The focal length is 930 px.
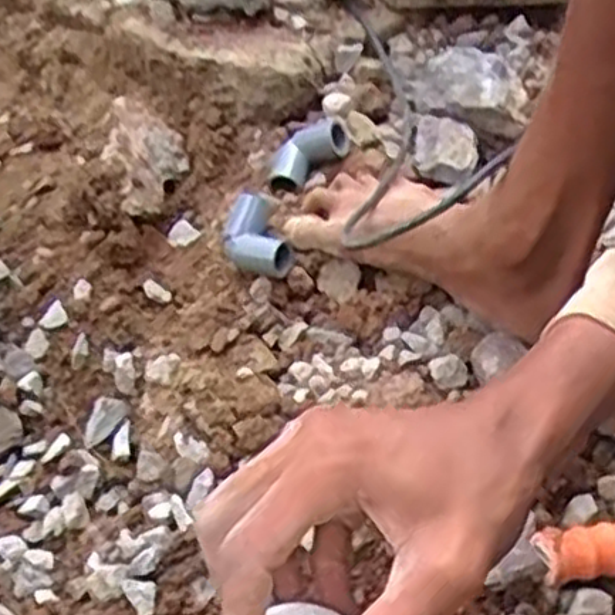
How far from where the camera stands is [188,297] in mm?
728

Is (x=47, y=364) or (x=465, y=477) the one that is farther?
(x=47, y=364)

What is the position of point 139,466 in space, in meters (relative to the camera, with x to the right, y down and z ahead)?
(-0.120, 0.114, 0.661)

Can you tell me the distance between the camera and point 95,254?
2.436ft

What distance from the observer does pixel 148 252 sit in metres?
0.743

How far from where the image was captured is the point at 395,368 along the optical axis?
0.672m

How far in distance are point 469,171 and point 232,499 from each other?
0.487 m

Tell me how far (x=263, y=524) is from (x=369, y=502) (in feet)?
0.129

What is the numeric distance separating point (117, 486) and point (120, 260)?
0.180 metres

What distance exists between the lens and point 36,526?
66.6 cm

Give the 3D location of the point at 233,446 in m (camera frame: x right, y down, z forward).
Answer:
(-0.051, 0.096, 0.633)

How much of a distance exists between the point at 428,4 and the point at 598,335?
60.8 centimetres

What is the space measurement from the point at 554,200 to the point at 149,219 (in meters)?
0.332

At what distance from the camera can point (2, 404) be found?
72.4 cm

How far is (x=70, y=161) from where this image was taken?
90.5 centimetres

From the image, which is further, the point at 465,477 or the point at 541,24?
the point at 541,24

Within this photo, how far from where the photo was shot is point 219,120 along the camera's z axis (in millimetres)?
826

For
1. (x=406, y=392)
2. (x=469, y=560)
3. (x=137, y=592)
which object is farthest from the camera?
(x=406, y=392)

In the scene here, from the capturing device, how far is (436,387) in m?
0.663

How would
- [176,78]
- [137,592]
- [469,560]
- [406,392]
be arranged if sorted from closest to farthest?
1. [469,560]
2. [137,592]
3. [406,392]
4. [176,78]

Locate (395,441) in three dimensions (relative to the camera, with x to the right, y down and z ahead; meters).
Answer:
(0.032, 0.049, 0.338)

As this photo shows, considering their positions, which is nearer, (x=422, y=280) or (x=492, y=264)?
(x=492, y=264)

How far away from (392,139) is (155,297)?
0.847 ft
